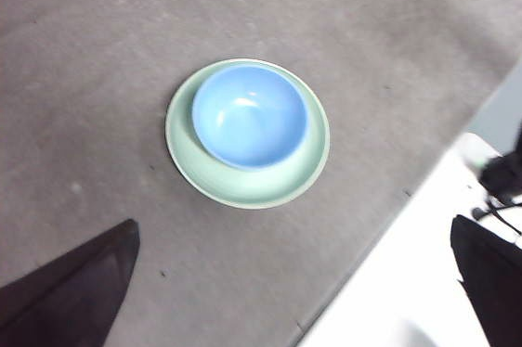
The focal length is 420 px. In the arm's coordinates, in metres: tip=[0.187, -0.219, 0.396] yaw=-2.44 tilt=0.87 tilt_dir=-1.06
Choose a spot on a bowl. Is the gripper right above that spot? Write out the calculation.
Bowl: at (249, 115)
Where the gripper would land: (222, 319)
Gap right in the picture ≈ 0.014 m
Gap up in the picture ≈ 0.235 m
Picture right, in the arm's axes = (cos(yaw), sin(yaw)) = (cos(-2.44), sin(-2.44)) = (-0.764, -0.645)
Picture up, in the arm's axes = (-sin(yaw), cos(yaw)) = (0.645, -0.764)
Move = gap right × picture right + gap up × picture up = 0.014 × (-0.764, -0.645) + 0.235 × (0.645, -0.764) = (0.141, -0.189) m
Target = tip + move = (0.187, -0.219) + (0.141, -0.189) = (0.328, -0.408) m
Distance to move = √(0.141² + (-0.189)²) = 0.236 m
Lined up (within 0.02 m)? 0.236 ≥ 0.02, so no
